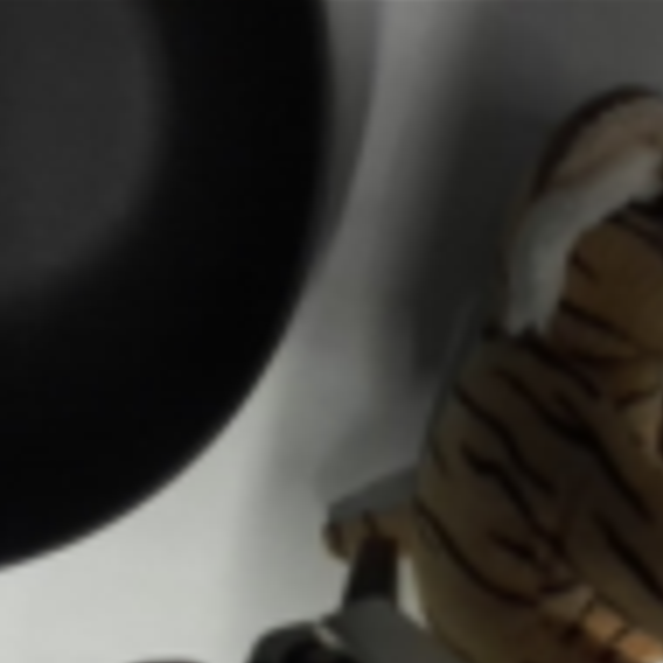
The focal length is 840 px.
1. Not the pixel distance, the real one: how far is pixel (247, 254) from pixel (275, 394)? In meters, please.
approx. 0.06 meters
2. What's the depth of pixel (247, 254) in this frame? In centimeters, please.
approx. 18 centimeters
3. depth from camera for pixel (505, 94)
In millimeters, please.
approx. 200 millimeters
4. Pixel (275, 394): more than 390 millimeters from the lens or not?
no
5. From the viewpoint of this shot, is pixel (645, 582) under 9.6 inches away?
yes
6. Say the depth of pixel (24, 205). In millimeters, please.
approx. 214 millimeters
